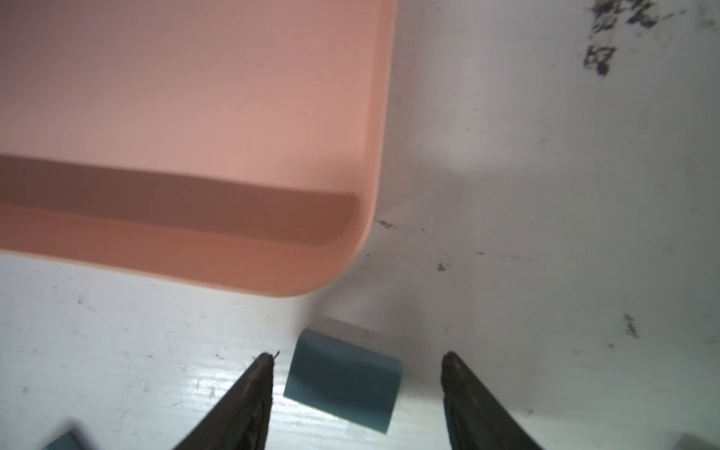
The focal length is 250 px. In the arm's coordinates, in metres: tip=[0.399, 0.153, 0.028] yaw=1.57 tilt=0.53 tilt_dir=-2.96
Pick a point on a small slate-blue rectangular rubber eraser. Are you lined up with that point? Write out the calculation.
Small slate-blue rectangular rubber eraser: pixel (343, 378)
Where the gripper would land: (361, 358)
Offset right in the image ≈ -0.007 m
Offset up in the image ≈ -0.007 m
Image right, in the arm's axes = (cos(yaw), sin(yaw)) = (cos(1.57), sin(1.57)) = (0.001, 1.000)
Image up, in the arm's axes = (-sin(yaw), cos(yaw)) = (-1.000, 0.001)
Move = offset right * image right + offset up * image up = -0.007 * (0.001, 1.000) + (-0.007) * (-1.000, 0.001) = (0.007, -0.007) m
Goal = tip + move = (0.399, 0.153) + (0.007, -0.007) = (0.406, 0.146) m
Distance to move = sqrt(0.007^2 + (-0.007)^2) = 0.010 m
Lined up (within 0.02 m)? 0.010 < 0.02, so yes
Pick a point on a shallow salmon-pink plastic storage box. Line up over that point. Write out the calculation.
Shallow salmon-pink plastic storage box: pixel (193, 120)
Where the gripper would land: (361, 358)
Offset right in the image ≈ -0.076 m
Offset up in the image ≈ 0.094 m
Image right, in the arm's axes = (cos(yaw), sin(yaw)) = (cos(1.57), sin(1.57)) = (0.001, 1.000)
Image up, in the arm's axes = (-sin(yaw), cos(yaw)) = (-1.000, 0.001)
Move = offset right * image right + offset up * image up = -0.076 * (0.001, 1.000) + 0.094 * (-1.000, 0.001) = (-0.094, -0.076) m
Goal = tip + move = (0.399, 0.153) + (-0.094, -0.076) = (0.305, 0.077) m
Distance to move = sqrt((-0.094)^2 + (-0.076)^2) = 0.121 m
Already lined up (within 0.02 m)? 0.121 >= 0.02, so no
